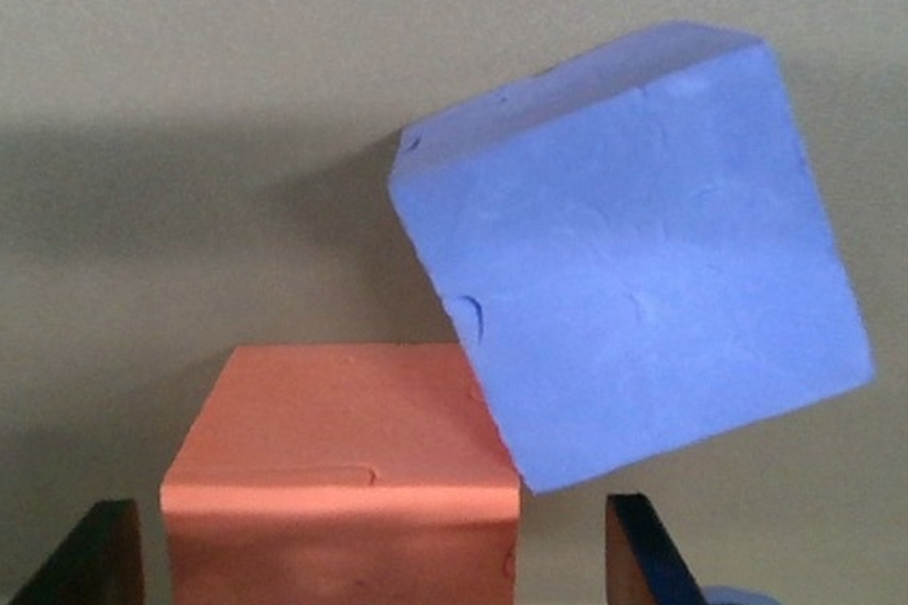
- From the camera's viewpoint, would 'go left of the blue block at (610, 211)' be a good hint for finding the orange block at (342, 486)?
(A) no
(B) yes
- (B)
- If the two vertical halves of the frame changed places, would the blue block at (610, 211) be found to the left of the centre line?
(A) no
(B) yes
- (B)
